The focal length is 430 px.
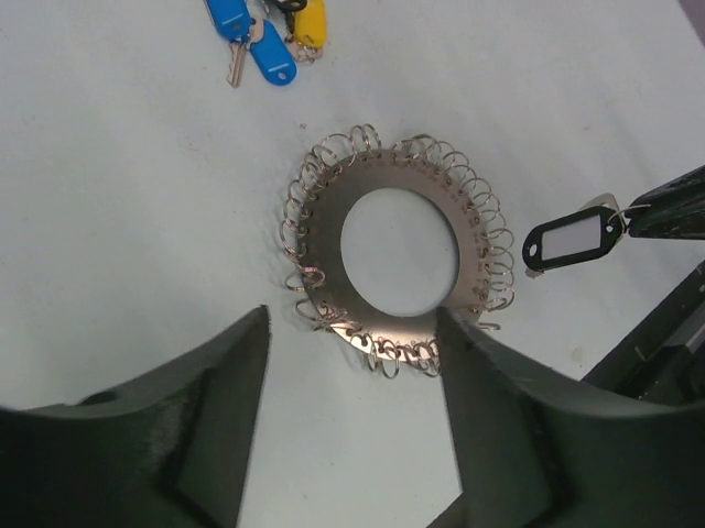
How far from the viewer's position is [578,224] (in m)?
0.179

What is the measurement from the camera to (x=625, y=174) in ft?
1.274

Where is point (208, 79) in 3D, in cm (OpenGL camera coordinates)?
(-8.9, 11.3, -25.8)

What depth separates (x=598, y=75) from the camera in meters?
0.409

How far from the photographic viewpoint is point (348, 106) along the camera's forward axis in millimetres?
292

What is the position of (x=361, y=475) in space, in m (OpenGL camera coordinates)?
(0.003, -0.116, -0.238)

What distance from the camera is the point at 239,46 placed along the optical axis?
0.881 ft

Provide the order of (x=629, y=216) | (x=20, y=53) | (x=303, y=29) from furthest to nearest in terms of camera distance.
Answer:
(x=303, y=29)
(x=20, y=53)
(x=629, y=216)

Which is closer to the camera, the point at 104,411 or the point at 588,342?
the point at 104,411

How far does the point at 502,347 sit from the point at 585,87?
1.264 feet

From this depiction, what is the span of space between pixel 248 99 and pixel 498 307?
0.214m

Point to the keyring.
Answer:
(325, 235)

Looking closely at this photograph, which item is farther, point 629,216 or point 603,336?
point 603,336

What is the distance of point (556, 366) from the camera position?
30.8cm

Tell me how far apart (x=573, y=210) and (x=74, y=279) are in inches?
13.79

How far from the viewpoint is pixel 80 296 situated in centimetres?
20.6

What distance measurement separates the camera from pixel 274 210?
0.254 meters

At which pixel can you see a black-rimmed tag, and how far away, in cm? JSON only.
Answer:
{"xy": [572, 241], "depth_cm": 18.0}

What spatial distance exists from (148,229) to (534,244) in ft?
0.635
